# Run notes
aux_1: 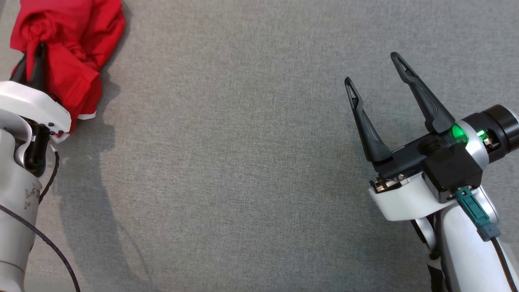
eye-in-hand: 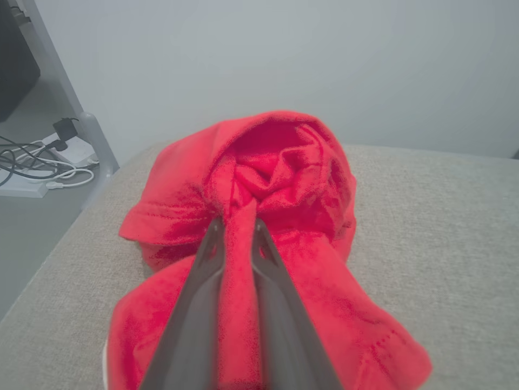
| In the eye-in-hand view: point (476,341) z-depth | 5.9 inches |
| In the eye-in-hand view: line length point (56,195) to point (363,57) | 35.1 inches |
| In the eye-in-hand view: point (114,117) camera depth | 23.5 inches |
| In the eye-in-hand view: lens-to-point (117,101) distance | 22.4 inches |
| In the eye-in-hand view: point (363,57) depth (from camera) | 18.0 inches |
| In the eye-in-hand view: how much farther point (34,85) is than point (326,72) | 32.7 inches |
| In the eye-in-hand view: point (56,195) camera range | 30.5 inches |
